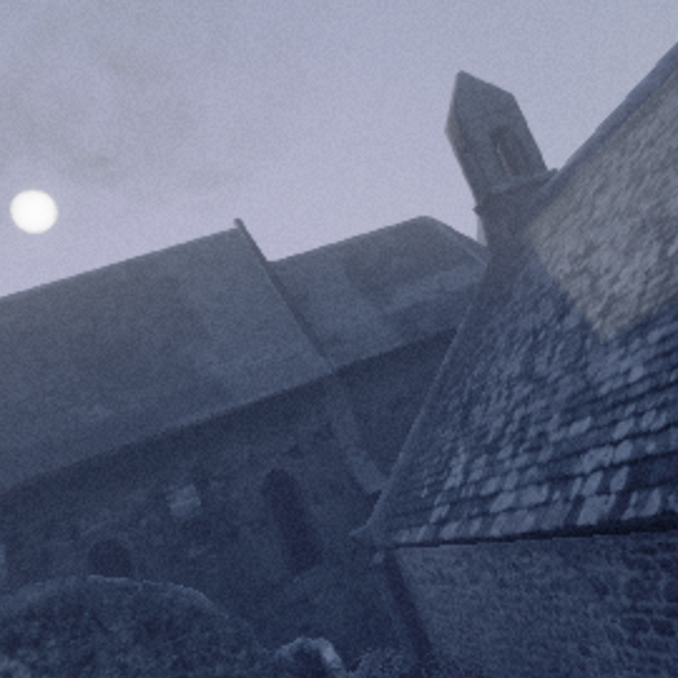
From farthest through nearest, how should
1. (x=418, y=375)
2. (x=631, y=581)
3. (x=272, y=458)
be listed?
1. (x=418, y=375)
2. (x=272, y=458)
3. (x=631, y=581)

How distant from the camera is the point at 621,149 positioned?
46.0 ft

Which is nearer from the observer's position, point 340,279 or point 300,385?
point 300,385

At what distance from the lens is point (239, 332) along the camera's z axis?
2239cm

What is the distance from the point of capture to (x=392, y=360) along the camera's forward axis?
71.7 feet

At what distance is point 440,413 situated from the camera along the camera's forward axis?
18079mm

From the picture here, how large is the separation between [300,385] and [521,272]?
6.56 meters

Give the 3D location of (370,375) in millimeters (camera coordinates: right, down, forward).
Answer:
(914, 996, 21631)

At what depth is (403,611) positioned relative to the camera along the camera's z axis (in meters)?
17.2

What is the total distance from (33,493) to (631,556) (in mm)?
15242

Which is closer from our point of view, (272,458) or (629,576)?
(629,576)

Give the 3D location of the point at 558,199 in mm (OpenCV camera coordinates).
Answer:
(4731, -2959, 16905)

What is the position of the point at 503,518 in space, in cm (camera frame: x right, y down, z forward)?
(222, 240, 1057)

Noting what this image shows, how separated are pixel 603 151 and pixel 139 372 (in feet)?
42.3

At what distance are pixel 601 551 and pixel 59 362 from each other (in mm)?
17241

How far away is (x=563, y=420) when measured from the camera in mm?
10170

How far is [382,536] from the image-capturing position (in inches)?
697

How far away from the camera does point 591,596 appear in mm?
8933

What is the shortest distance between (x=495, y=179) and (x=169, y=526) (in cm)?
1165

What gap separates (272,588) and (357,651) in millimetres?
2565

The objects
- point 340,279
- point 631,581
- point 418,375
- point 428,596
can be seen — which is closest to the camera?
point 631,581

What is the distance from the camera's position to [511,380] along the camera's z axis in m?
13.6

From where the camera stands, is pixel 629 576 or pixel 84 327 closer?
pixel 629 576
